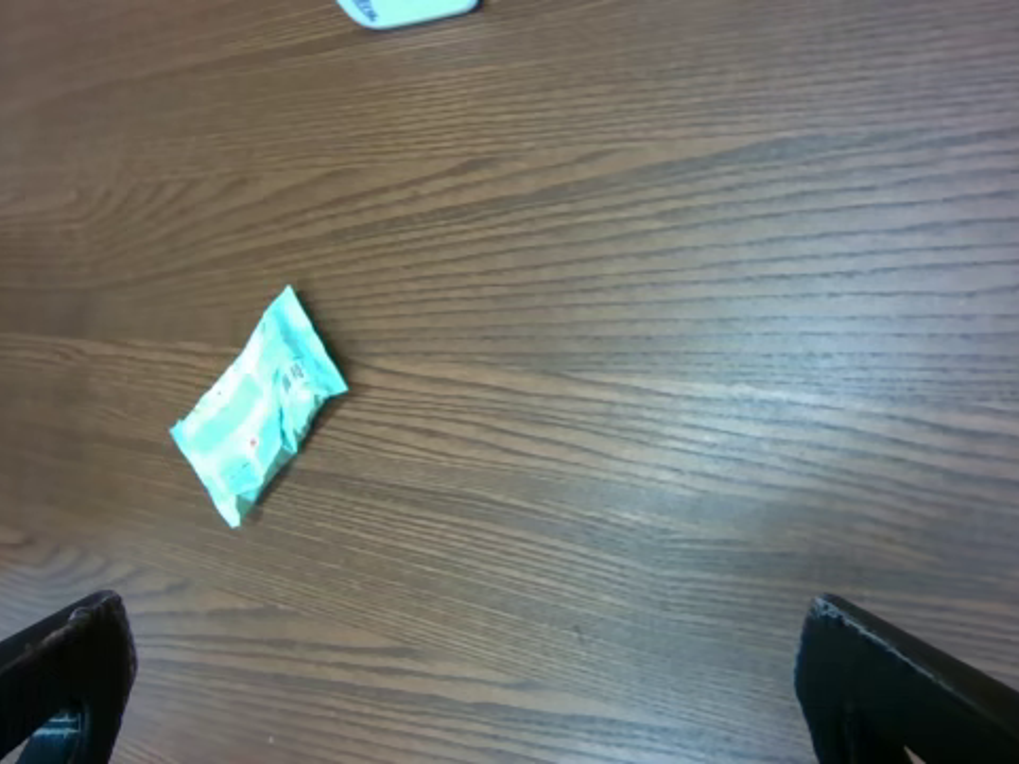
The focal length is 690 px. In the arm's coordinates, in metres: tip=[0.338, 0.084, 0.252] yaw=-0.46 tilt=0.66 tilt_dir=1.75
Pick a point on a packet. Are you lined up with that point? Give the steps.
Packet: pixel (238, 436)
Spot straight below the gripper: (692, 494)
Error right in the picture ≈ -0.269 m
Error up in the picture ≈ 0.026 m
Picture right, in the arm's axes = (cos(yaw), sin(yaw)) = (cos(-0.46), sin(-0.46)) = (0.896, -0.444)
Picture up, in the arm's axes = (-sin(yaw), cos(yaw)) = (0.444, 0.896)
Move = error right × picture right + error up × picture up = -0.269 × (0.896, -0.444) + 0.026 × (0.444, 0.896) = (-0.229, 0.143) m
Goal = tip + move = (0.338, 0.084) + (-0.229, 0.143) = (0.109, 0.227) m
Length of the move = √((-0.229)² + 0.143²) = 0.270 m
Lined up (within 0.02 m)? 0.270 ≥ 0.02, so no
